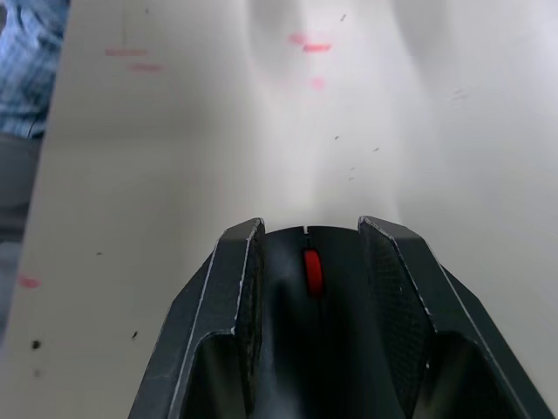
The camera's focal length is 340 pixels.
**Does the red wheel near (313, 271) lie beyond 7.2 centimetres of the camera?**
Yes

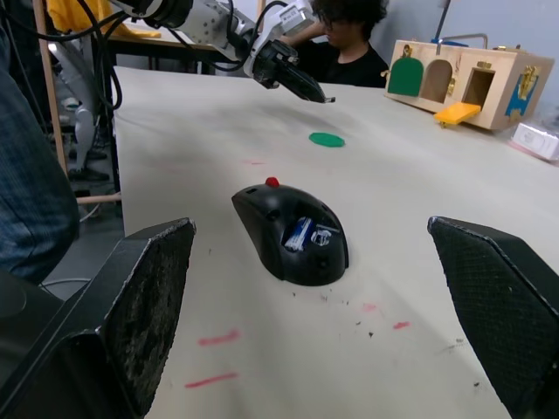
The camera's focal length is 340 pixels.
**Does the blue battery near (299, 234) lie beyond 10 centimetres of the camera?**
Yes

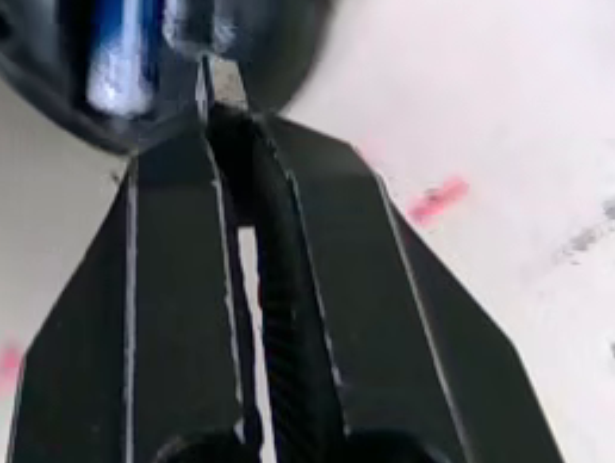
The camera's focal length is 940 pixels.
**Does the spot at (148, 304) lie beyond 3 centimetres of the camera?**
Yes

